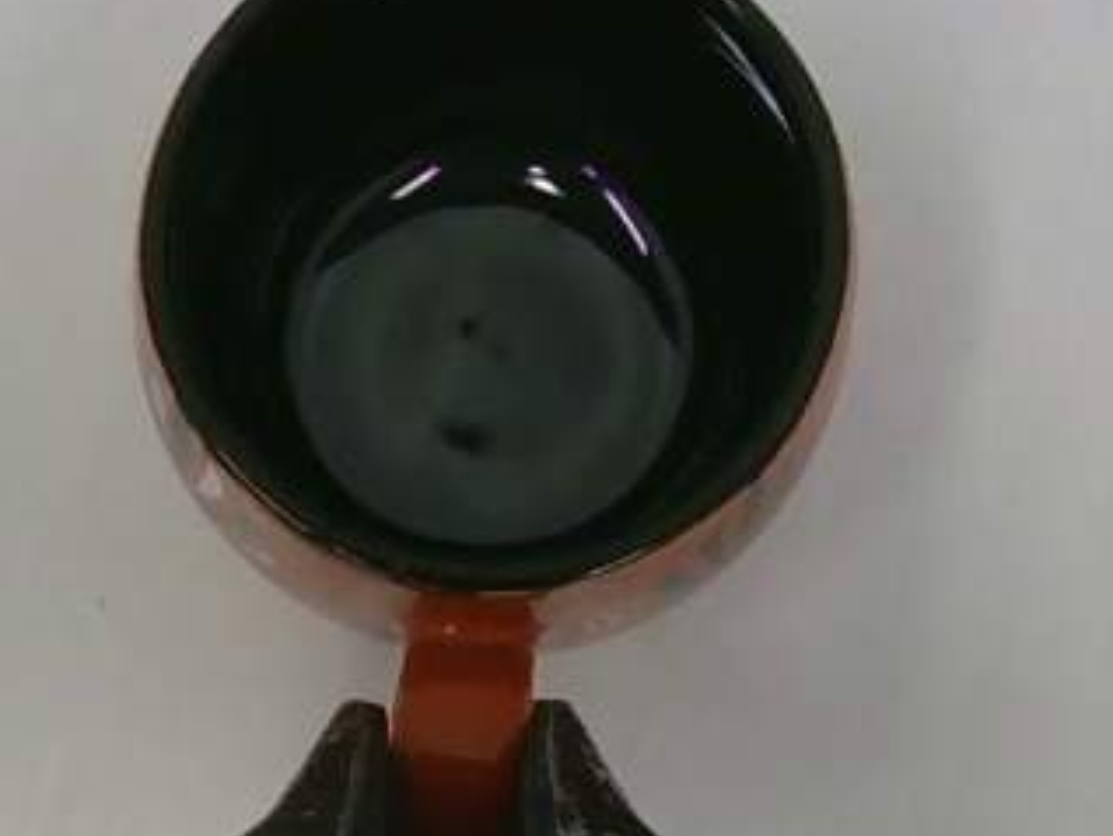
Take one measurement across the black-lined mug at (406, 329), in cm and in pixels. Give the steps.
True size ≈ 7.1 cm
Opposite edges: (155, 158), (733, 552)
Size in pixels = √((733 - 155)² + (552 - 158)²) = 700 px
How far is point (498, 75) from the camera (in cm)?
16.0
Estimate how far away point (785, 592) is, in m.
0.19
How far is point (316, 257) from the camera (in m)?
0.17
